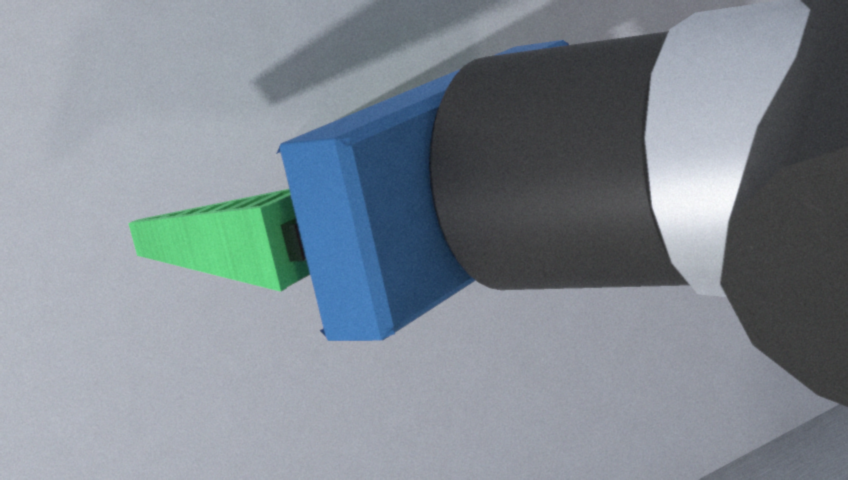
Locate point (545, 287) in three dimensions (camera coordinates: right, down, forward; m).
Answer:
(0.035, 0.014, 0.416)

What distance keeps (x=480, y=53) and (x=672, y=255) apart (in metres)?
0.199

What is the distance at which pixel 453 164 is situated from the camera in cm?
39.9

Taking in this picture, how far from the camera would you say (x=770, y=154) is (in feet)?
1.049

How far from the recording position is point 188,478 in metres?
0.623

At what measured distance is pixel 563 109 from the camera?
38.1 cm

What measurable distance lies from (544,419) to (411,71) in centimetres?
21.9

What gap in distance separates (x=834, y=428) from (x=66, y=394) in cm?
41.0

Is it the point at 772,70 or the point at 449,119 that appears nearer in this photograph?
the point at 772,70

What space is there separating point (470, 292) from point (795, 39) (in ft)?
0.954

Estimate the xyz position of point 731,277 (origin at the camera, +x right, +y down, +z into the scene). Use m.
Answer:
(0.073, 0.009, 0.338)

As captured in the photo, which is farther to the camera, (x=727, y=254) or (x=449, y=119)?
(x=449, y=119)

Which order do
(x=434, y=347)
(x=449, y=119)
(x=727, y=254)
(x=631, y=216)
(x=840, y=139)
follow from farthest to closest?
(x=434, y=347)
(x=449, y=119)
(x=631, y=216)
(x=727, y=254)
(x=840, y=139)

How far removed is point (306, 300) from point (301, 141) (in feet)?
0.692

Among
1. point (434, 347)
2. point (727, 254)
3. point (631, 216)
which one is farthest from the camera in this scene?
point (434, 347)

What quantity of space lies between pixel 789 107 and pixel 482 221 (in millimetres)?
102

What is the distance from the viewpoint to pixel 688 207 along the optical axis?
35.7 cm

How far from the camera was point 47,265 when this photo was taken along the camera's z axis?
532 millimetres

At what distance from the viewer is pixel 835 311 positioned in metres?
0.334

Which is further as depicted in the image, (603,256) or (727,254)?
(603,256)

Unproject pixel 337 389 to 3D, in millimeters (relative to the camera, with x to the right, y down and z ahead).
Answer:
(-38, 66, 625)

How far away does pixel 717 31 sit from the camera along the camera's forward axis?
0.364m

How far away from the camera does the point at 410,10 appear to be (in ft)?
1.722
